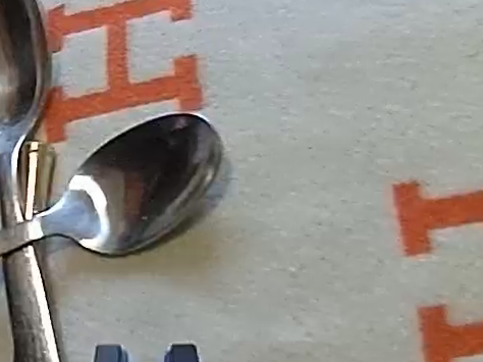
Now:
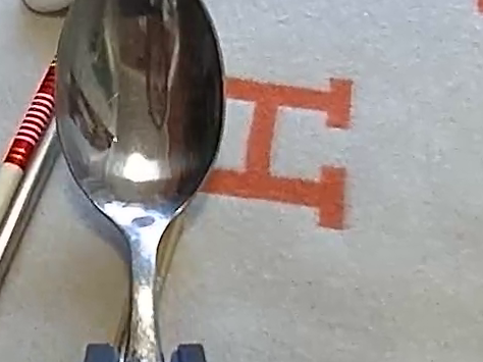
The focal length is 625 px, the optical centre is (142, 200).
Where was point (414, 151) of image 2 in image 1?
[257, 13]
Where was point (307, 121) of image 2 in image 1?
[154, 24]
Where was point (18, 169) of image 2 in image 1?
out of view
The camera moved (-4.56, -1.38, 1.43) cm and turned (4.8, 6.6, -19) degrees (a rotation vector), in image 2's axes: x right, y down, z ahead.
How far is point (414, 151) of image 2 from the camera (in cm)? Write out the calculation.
In image 1: (257, 13)
Lens distortion: too large to triangulate
Depth by eye: about 14.9 cm
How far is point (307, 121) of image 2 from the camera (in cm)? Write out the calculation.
In image 1: (154, 24)
Lens distortion: too large to triangulate
Depth by eye: about 15.7 cm
